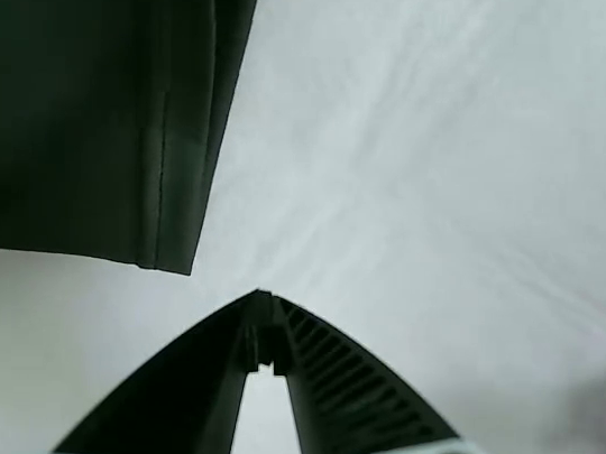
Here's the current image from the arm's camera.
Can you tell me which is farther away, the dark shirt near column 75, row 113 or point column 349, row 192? Point column 349, row 192 is deeper.
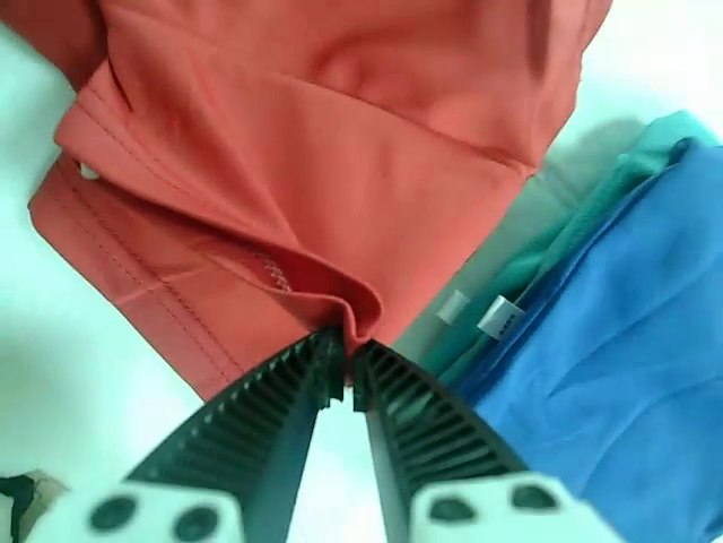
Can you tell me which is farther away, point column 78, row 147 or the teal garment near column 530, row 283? The teal garment near column 530, row 283 is deeper.
